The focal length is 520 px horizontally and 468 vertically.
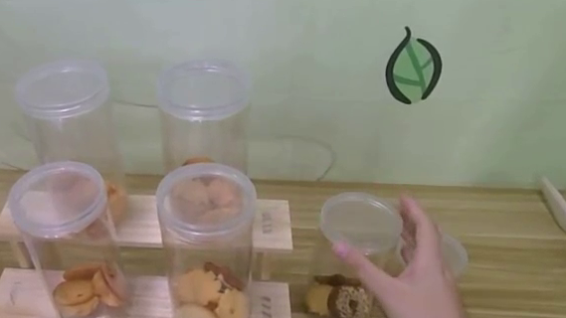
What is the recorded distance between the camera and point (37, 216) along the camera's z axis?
464mm

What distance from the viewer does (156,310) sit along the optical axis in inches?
19.42

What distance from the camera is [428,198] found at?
830mm

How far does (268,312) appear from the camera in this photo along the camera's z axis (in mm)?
510

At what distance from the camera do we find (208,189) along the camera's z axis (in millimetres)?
486

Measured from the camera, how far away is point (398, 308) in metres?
0.45

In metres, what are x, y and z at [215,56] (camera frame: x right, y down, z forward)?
(-0.082, -0.140, 0.623)

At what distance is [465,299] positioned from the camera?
0.69 m

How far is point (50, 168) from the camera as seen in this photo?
380 millimetres

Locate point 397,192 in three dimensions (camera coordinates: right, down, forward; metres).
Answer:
(0.162, 0.053, 0.826)

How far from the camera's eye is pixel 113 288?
1.533 ft

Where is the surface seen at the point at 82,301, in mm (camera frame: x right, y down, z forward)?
(-185, 148, 461)
